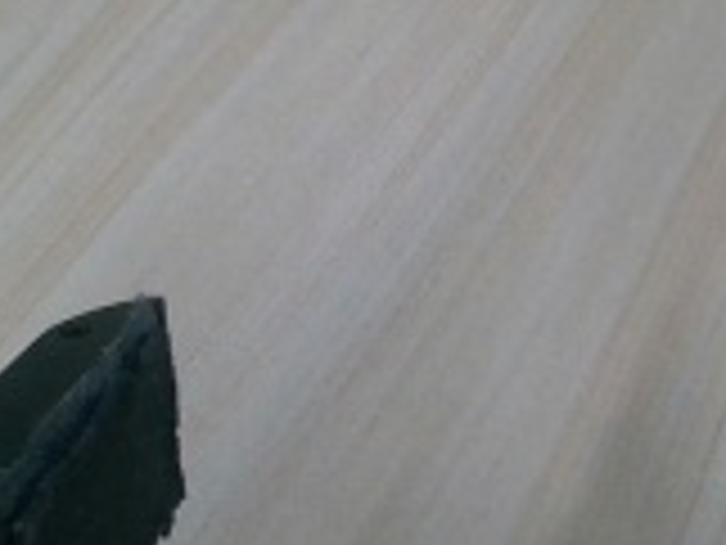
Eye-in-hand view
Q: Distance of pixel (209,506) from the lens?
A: approximately 14.5 cm
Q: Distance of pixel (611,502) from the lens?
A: approximately 14.3 cm
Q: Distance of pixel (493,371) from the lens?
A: approximately 15.5 cm
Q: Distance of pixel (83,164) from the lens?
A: approximately 17.7 cm
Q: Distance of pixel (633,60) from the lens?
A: approximately 18.8 cm
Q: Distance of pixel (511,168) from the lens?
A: approximately 17.5 cm
